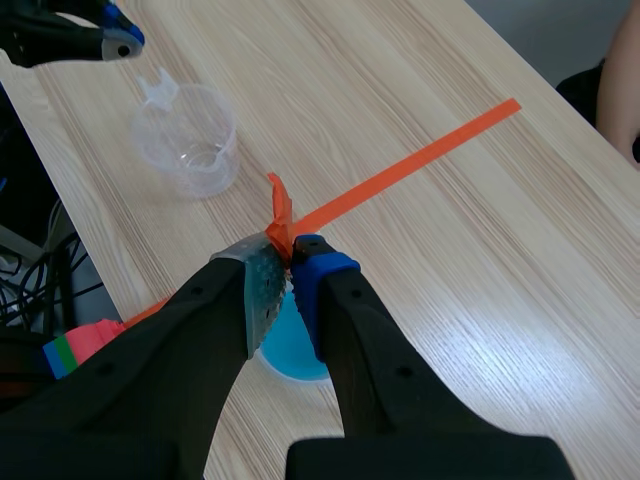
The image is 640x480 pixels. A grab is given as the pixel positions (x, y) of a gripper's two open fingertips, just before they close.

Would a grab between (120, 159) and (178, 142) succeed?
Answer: Yes

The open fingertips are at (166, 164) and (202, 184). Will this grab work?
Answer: No

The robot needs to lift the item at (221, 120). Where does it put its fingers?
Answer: [[190, 157], [190, 210]]

